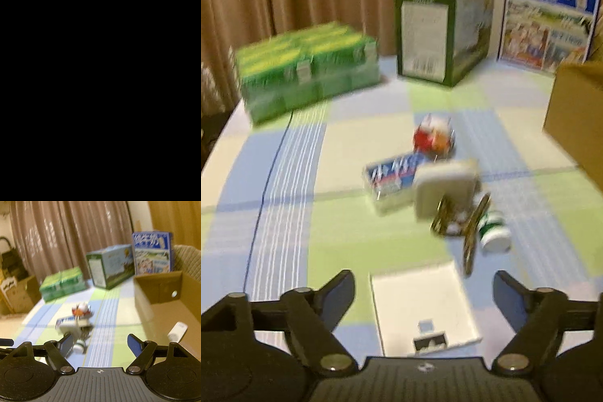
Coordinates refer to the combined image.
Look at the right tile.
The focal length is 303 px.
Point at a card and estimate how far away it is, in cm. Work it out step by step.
Location: (423, 315)
Edge pixels: (377, 319), (469, 302)
Span in the image = √((469 − 377)² + (319 − 302)²) = 94 px
Actual span ≈ 8.7 cm
Distance = focal length × actual span ÷ span in the image = 303 × 8.7 ÷ 94 = 28.0 cm
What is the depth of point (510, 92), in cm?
58.0
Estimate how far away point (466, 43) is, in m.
0.555
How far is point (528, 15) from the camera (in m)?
0.589
